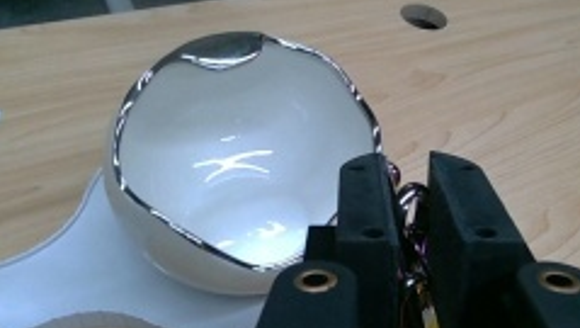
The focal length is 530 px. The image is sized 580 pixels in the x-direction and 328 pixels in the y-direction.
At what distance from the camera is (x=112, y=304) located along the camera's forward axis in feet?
0.904

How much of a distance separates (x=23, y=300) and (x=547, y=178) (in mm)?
349

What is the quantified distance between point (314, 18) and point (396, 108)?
13.9cm

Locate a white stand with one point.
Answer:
[59,302]

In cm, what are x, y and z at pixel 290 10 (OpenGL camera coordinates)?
(0.1, 14.6, -50.8)

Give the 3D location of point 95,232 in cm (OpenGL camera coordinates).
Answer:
(-10.6, -3.8, -30.6)

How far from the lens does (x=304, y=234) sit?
0.284m

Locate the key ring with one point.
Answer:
[418,287]

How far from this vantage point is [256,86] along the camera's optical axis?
30.2 cm

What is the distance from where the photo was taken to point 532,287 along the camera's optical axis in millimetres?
66

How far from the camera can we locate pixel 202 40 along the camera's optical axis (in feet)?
0.857

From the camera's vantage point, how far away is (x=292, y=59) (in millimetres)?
289

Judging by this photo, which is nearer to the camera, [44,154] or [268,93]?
[268,93]

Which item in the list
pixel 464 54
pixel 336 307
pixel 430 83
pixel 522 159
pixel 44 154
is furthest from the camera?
pixel 464 54

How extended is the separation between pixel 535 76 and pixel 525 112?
2.44 inches

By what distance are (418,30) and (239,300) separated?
0.340m

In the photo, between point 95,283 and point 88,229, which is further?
point 88,229

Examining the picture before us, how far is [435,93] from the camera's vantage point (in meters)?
0.442

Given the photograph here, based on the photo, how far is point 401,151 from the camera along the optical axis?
1.276ft
